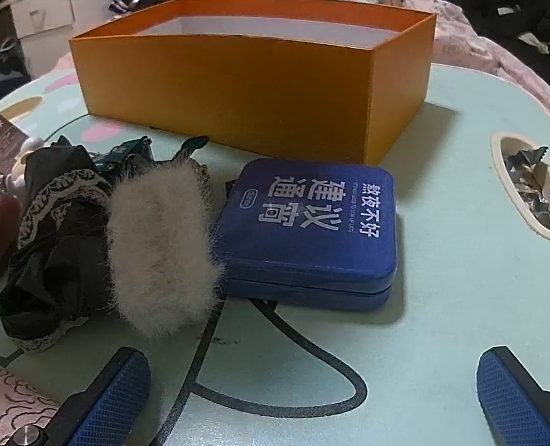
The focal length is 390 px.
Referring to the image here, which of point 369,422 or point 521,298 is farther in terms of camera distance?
point 521,298

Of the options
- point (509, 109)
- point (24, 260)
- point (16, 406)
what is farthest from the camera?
point (509, 109)

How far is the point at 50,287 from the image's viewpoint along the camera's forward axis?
0.394 ft

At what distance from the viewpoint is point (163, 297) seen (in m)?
0.110

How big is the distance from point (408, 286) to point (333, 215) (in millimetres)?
39

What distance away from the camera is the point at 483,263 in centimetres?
14.3

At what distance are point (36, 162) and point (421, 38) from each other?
0.701 ft

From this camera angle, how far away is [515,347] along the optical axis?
0.112 metres

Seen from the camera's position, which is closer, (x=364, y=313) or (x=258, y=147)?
(x=364, y=313)

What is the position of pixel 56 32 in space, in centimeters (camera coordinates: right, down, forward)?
(-85.7, -73.5, 120.3)

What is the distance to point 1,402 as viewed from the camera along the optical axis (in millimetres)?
91

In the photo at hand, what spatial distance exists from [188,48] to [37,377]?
6.74 inches

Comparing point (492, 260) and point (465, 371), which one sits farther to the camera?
point (492, 260)

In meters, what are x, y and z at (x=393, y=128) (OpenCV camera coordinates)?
(0.064, -0.052, 0.203)

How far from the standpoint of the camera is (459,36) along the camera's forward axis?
1.898 ft

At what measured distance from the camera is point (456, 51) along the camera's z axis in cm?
58.2

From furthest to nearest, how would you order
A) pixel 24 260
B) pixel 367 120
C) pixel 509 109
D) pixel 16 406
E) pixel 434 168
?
pixel 509 109, pixel 434 168, pixel 367 120, pixel 24 260, pixel 16 406

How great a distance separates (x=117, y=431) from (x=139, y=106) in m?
0.215

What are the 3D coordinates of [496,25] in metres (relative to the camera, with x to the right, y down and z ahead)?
(0.640, -0.604, 0.916)

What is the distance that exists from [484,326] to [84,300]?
0.461 ft

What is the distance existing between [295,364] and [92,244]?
0.261 feet

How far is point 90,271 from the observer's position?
0.122 meters

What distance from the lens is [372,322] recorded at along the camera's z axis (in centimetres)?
12.8
